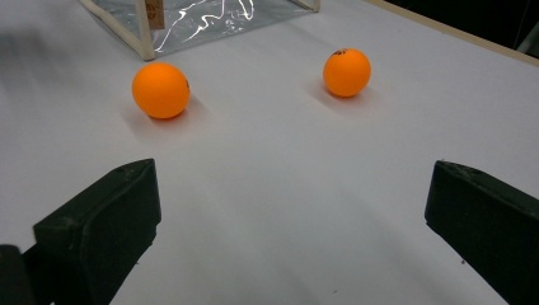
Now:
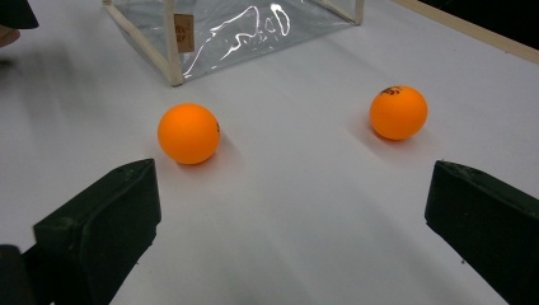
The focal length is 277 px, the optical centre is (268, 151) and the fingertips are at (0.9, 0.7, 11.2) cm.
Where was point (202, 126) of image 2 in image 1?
[173, 82]
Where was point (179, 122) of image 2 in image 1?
[152, 79]
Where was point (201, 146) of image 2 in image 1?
[172, 102]
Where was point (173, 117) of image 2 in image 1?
[146, 74]
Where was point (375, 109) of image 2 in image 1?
[327, 70]
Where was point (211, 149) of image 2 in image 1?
[182, 105]
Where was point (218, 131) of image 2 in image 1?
[187, 87]
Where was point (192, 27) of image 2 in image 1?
[162, 5]
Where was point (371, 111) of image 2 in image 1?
[324, 73]
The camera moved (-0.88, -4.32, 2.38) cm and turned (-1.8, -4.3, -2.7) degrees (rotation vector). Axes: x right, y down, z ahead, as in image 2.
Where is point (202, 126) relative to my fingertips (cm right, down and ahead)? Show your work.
In image 1: (173, 82)
Lens distortion: small
Corrected for the turn = (173, 82) rotated by (1.8, 4.3, 2.7) degrees = (198, 70)
Disparity in y = 70 − 126 = -56 px
Pixels from centre = 70 − 151 = -81 px
Depth = (focal length × move down − pixels from centre × move ahead) ÷ disparity = (277 × (-4.32) − (-81) × 2.38) ÷ (-56) = (-1196.64 − (-192.78)) ÷ (-56) = -1003.86 ÷ (-56) = 17.9 cm
Right of the camera = (x − centre x) × depth ÷ focal length = (202 − 268) × 17.9 ÷ 277 = -4.3 cm
Down from the camera = (y − centre y) × depth ÷ focal length = (126 − 151) × 17.9 ÷ 277 = -1.6 cm
Offset = (right, down, depth) − fingertips = (-4.3, -1.6, 17.9) − (0.9, 0.7, 11.2) = (-5.2, -2.3, 6.7) cm
Between the fingers? no
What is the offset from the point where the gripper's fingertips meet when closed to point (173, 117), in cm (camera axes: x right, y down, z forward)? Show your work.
In image 1: (146, 74)
Lens distortion: small
Corrected for the turn = (146, 74) rotated by (1.8, 4.3, 2.7) degrees = (173, 62)
Disparity in y = 62 − 117 = -55 px
Pixels from centre = 62 − 151 = -89 px
Depth = (focal length × move down − pixels from centre × move ahead) ÷ disparity = (277 × (-4.32) − (-89) × 2.38) ÷ (-55) = (-1196.64 − (-211.82)) ÷ (-55) = -984.82 ÷ (-55) = 17.9 cm
Right of the camera = (x − centre x) × depth ÷ focal length = (173 − 268) × 17.9 ÷ 277 = -6.1 cm
Down from the camera = (y − centre y) × depth ÷ focal length = (117 − 151) × 17.9 ÷ 277 = -2.2 cm
Offset = (right, down, depth) − fingertips = (-6.1, -2.2, 17.9) − (0.9, 0.7, 11.2) = (-7.0, -2.9, 6.7) cm
Between the fingers? no
